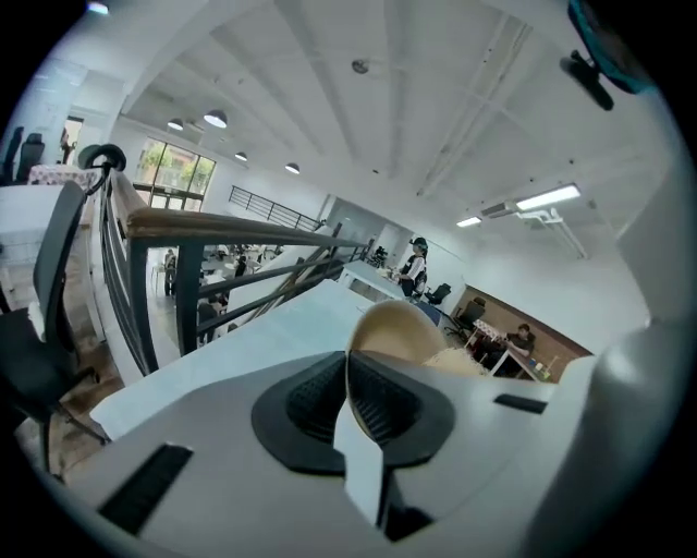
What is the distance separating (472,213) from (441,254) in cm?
169.4

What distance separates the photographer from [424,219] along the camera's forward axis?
16.949 feet

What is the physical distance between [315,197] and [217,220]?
5886 millimetres

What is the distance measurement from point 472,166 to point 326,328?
156.05 inches

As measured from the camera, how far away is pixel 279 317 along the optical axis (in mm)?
547

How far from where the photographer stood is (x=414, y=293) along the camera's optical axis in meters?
2.344

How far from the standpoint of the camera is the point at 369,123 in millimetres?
2947

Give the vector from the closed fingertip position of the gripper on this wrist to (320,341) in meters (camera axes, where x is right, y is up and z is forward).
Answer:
(-0.095, -0.181, 0.424)

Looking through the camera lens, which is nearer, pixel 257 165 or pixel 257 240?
pixel 257 240

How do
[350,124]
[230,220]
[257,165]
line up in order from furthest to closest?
[257,165]
[350,124]
[230,220]

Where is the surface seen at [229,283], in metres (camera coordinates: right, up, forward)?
(-0.426, -0.039, 0.524)

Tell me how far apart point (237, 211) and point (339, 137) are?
462.2 cm

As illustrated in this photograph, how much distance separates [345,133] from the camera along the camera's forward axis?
12.134 ft

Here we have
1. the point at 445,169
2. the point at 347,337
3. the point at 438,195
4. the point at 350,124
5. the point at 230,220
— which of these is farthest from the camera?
the point at 438,195

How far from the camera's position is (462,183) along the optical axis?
125.52 inches

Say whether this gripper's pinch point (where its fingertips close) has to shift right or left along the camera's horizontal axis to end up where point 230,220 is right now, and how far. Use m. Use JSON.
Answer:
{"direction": "left", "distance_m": 0.356}

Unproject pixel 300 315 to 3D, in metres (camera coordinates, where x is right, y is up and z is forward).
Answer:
(-0.181, -0.166, 0.620)

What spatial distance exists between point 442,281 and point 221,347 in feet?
20.328

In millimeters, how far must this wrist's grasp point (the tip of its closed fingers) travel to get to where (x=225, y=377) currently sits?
356

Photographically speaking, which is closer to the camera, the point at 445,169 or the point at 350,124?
the point at 445,169

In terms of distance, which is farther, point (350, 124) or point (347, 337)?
point (350, 124)

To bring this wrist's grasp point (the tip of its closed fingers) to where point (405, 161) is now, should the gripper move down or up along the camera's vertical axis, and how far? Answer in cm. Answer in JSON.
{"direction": "up", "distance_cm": 307.9}

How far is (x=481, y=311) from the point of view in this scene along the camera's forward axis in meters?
3.322

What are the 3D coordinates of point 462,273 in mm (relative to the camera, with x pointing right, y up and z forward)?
(4090, 11, 5070)

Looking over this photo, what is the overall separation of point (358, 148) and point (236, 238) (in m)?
5.323

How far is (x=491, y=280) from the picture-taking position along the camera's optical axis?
12.151 feet

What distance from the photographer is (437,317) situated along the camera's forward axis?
57.69 inches
